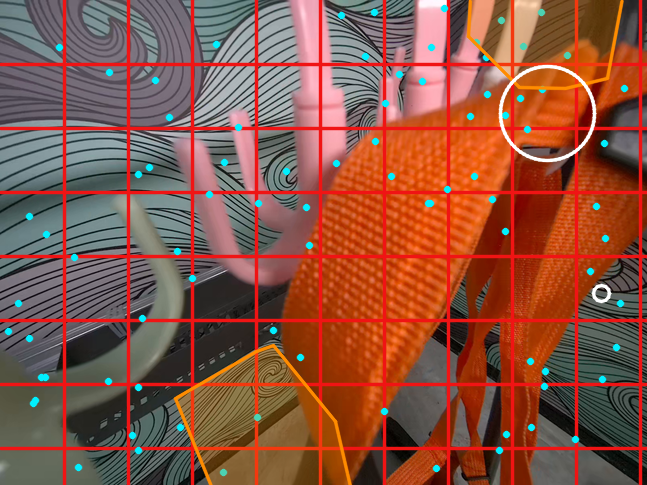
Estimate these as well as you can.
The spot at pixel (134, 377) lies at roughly 6.6 centimetres from the camera.
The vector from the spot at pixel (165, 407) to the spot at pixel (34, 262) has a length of 32.5 centimetres.
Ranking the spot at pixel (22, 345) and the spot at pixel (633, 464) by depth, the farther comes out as the spot at pixel (633, 464).
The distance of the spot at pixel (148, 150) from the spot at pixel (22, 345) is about 29.5 centimetres.
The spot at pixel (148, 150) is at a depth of 39.4 centimetres.
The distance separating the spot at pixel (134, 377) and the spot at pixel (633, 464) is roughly 86.4 centimetres.
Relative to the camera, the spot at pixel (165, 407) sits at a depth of 53.0 centimetres.
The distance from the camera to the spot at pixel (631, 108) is 7.6 centimetres.
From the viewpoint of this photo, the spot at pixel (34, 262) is 36.5 centimetres away.
